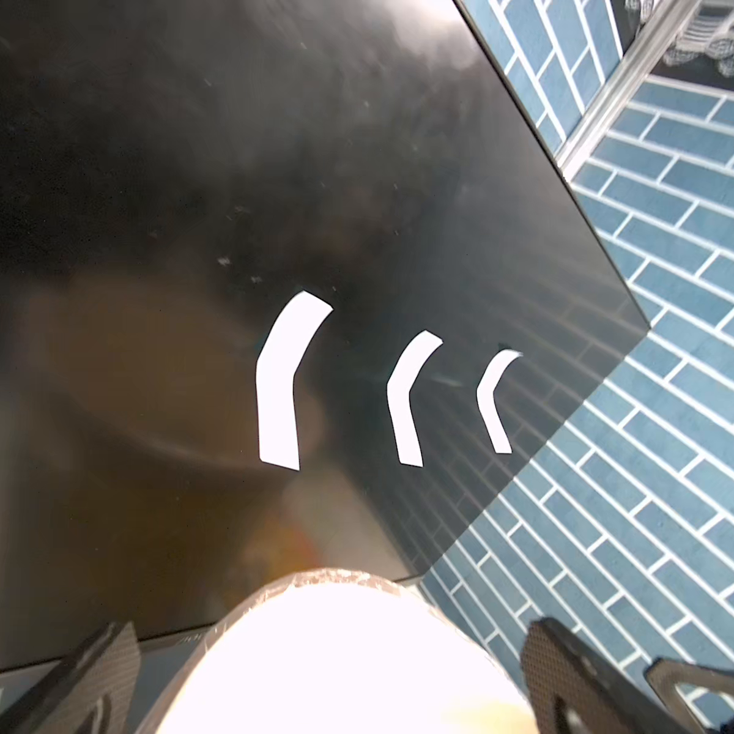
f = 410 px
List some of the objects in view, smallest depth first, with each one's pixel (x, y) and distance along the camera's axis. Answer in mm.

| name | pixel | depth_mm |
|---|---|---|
| white curved strip | [409, 364] | 233 |
| white curved strip | [494, 370] | 284 |

